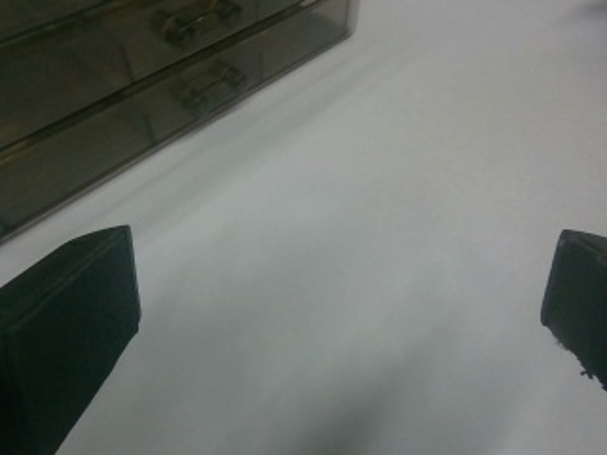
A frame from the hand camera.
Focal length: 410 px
<question>For the small drawer handle near x=207, y=84 and the spot at x=2, y=243, which is farther from the camera? Tell me briefly.</question>
<answer>The small drawer handle near x=207, y=84, by depth.</answer>
<question>From the camera, how far is the spot at x=179, y=332 (meters)? Tell me briefly.</question>
<answer>About 0.154m.</answer>
<question>Please compare the spot at x=230, y=143 and the spot at x=382, y=393 and say which is nearer to the camera. Tell me briefly.</question>
<answer>the spot at x=382, y=393</answer>
<question>Distance of the spot at x=230, y=143 relative to the small drawer handle near x=207, y=84 (meters)? Tell me briefly.</question>
<answer>It's about 0.030m.</answer>
